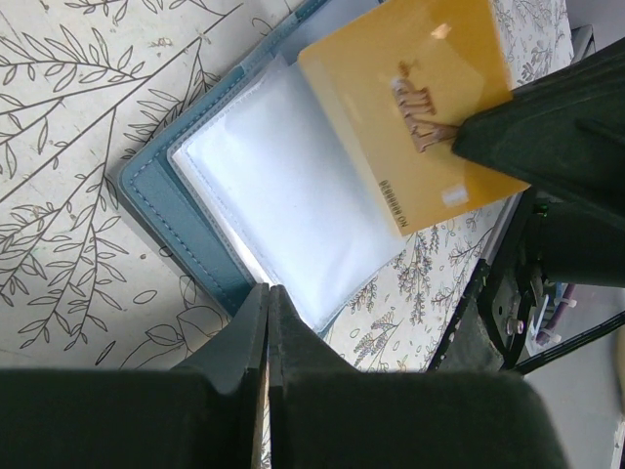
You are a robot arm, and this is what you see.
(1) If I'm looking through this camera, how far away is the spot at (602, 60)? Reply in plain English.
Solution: The spot at (602, 60) appears at a camera distance of 137 mm.
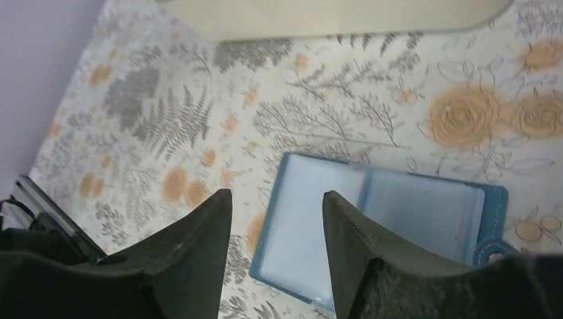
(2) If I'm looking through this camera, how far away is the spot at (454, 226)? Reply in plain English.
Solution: The spot at (454, 226) appears at a camera distance of 195 mm.
